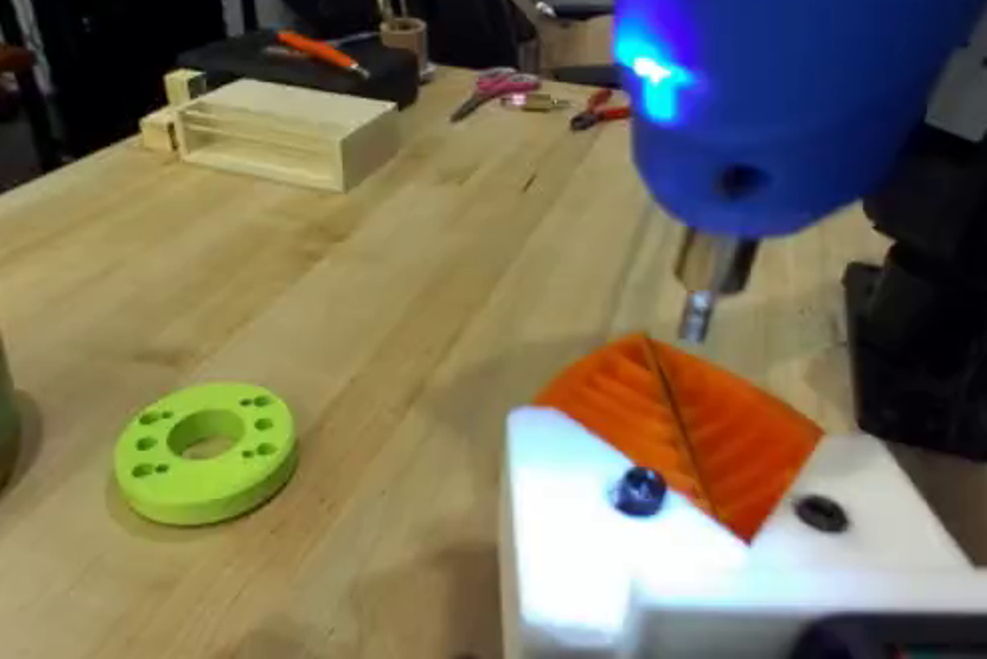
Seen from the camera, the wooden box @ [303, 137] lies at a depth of 26.4 inches.
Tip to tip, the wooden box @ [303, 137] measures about 8.4 inches.
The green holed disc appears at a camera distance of 15.2 inches.
